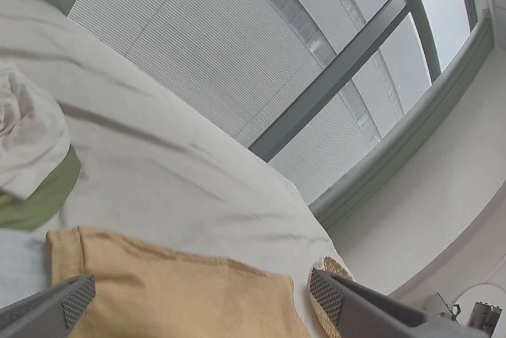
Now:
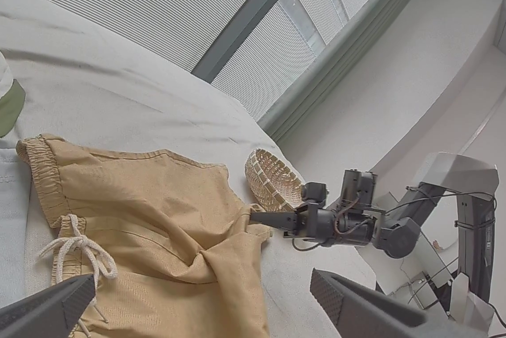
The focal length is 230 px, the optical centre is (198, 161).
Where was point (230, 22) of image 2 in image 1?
[295, 102]
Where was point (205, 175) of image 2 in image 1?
[269, 288]
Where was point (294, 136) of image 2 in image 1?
[344, 225]
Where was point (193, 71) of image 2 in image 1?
[251, 147]
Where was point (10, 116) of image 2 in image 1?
[56, 198]
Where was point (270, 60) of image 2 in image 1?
[330, 145]
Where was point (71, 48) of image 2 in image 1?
[138, 113]
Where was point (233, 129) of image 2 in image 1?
[292, 221]
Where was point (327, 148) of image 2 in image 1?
[378, 242]
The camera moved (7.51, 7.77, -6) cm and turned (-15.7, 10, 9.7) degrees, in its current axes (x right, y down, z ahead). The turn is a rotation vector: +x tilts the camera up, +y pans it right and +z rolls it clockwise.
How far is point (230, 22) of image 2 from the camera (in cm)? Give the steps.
Same point in image 1: (295, 102)
Lens distortion: too large to triangulate
Depth by eye ≈ 137.7 cm
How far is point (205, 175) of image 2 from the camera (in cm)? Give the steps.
Same point in image 1: (269, 288)
Lens distortion: too large to triangulate
Depth by eye ≈ 53.4 cm
